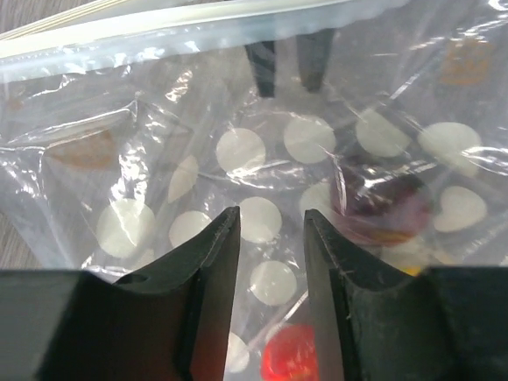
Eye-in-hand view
Depth reading at the red fruit @ (x=289, y=354)?
0.170 metres.

